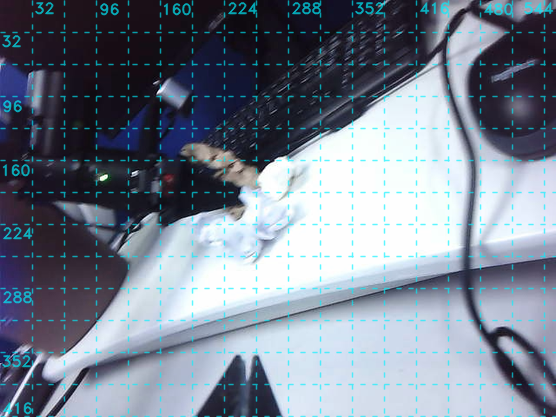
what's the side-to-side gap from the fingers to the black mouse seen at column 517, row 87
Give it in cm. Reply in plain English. I'd say 11.5 centimeters right.
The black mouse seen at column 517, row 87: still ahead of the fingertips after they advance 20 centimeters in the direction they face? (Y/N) N
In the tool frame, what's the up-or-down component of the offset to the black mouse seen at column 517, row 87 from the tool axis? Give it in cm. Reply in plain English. Move 3.3 centimeters up.
